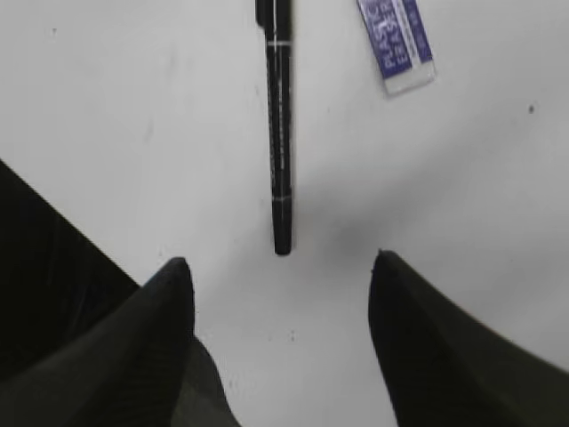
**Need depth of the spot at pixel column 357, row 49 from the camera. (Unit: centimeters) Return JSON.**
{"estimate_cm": 17.2}

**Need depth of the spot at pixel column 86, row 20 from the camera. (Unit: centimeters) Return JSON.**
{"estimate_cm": 18.4}

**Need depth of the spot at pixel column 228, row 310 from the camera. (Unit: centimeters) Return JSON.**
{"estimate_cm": 21.9}

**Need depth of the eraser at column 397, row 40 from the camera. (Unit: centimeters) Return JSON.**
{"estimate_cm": 16.1}

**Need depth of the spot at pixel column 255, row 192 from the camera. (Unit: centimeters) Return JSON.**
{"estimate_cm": 19.7}

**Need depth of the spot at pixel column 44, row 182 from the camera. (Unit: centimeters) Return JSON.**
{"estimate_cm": 21.1}

